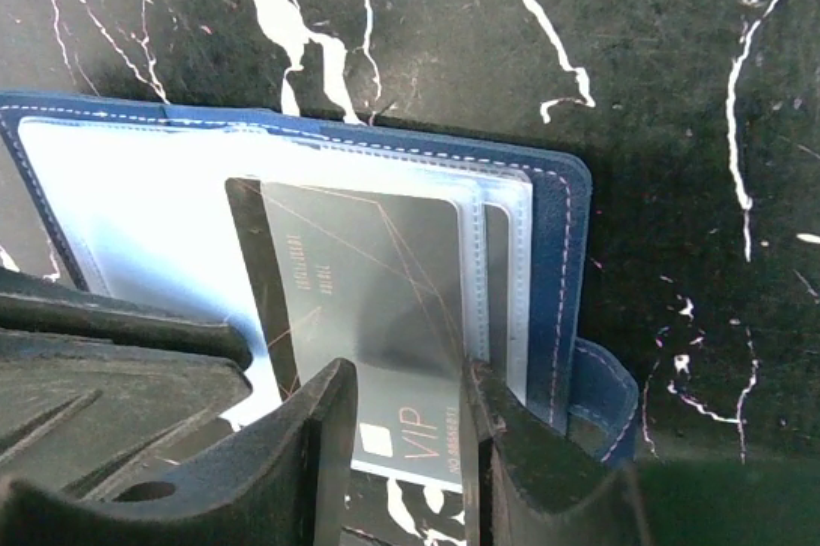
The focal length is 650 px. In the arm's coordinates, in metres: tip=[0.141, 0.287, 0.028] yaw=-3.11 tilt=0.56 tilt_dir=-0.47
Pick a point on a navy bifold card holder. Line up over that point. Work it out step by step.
Navy bifold card holder: pixel (381, 244)
Where the gripper would land: (416, 356)
Error right in the image ≈ -0.008 m
Error up in the image ≈ 0.028 m
Image right, in the arm's axes = (cos(yaw), sin(yaw)) = (cos(-3.11), sin(-3.11)) = (-1.000, -0.032)
Image up, in the arm's axes = (-sin(yaw), cos(yaw)) = (0.032, -1.000)
Move = error right × image right + error up × image up = -0.008 × (-1.000, -0.032) + 0.028 × (0.032, -1.000) = (0.009, -0.028) m
New position = tip + move = (0.141, 0.287) + (0.009, -0.028) = (0.150, 0.259) m
Length of the move = √(0.009² + (-0.028)²) = 0.029 m
Lined up before moving (within 0.02 m)? 0.029 ≥ 0.02, so no
